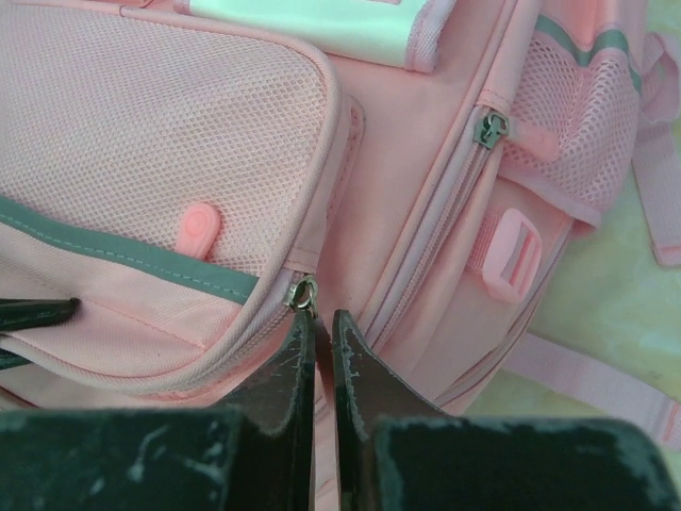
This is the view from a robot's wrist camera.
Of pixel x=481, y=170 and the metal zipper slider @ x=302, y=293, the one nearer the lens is the metal zipper slider @ x=302, y=293.
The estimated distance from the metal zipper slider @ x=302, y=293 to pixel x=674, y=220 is 25.6cm.
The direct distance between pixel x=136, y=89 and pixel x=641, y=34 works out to 22.8cm.
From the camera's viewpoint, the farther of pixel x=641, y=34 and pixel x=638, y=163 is pixel x=638, y=163.
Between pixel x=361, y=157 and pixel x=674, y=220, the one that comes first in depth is pixel x=361, y=157.
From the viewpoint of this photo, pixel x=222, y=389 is 15.0cm away.
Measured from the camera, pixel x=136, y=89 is 16.7cm away.
